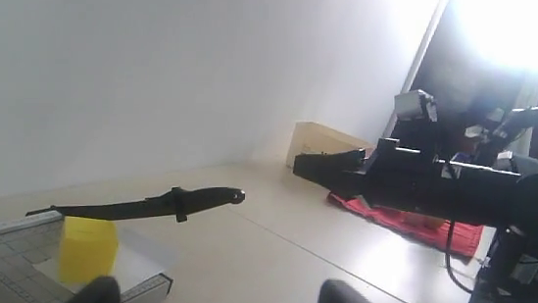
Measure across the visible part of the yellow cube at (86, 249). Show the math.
Physical span ≈ 6.4 cm
Edges: (60, 249), (115, 251)
Span in pixels = √((115 − 60)² + (251 − 249)²) = 55 px
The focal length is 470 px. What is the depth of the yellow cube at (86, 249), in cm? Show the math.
Distance from the camera = focal length × physical span ÷ span in pixels = 470 × 6.4 ÷ 55 = 54.7 cm
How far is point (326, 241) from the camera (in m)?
1.00
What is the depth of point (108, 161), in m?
0.97
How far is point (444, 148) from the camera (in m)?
0.45
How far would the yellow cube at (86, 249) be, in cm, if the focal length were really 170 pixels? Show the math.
Distance from the camera = focal length × physical span ÷ span in pixels = 170 × 6.4 ÷ 55 = 19.8 cm
